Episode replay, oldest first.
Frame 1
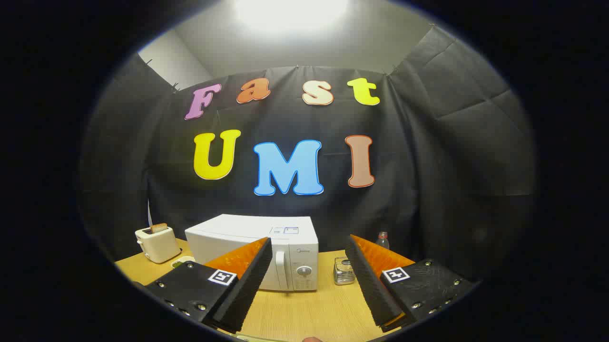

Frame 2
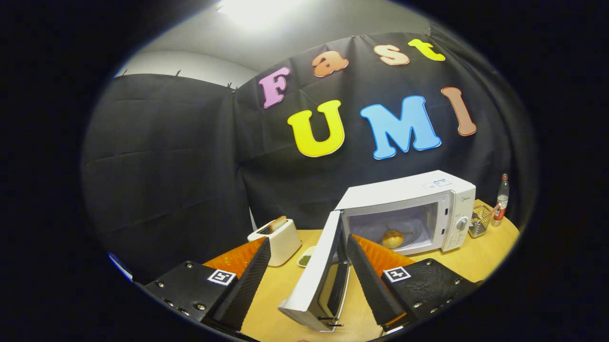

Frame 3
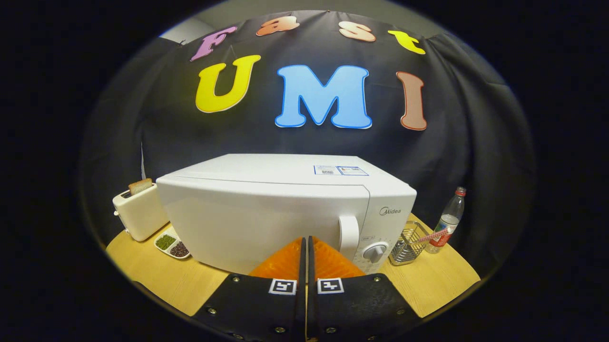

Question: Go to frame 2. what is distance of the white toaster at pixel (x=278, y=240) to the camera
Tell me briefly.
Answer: Estimated at 51.4 centimetres.

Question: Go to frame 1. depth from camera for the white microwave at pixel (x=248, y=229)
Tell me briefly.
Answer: Somewhere near 42.6 centimetres.

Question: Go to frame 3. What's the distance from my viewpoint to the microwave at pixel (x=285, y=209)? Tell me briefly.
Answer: Its depth is about 16.1 centimetres.

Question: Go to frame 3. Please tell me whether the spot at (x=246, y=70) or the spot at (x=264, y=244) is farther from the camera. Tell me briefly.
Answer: The spot at (x=246, y=70) is further away.

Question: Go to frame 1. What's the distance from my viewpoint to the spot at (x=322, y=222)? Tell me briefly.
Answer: About 72.5 centimetres.

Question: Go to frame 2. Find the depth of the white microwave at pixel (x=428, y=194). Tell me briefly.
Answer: About 29.1 centimetres.

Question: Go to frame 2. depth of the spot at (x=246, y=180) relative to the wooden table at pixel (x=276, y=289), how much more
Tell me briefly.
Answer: Roughly 62.5 centimetres farther from the camera.

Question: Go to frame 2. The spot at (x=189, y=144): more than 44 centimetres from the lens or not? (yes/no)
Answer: Yes

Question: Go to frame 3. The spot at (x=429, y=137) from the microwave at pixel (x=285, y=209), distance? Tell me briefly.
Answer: I get 64.0 centimetres.

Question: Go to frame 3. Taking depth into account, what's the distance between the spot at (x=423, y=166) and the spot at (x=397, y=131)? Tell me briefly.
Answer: Somewhere around 19.6 centimetres.

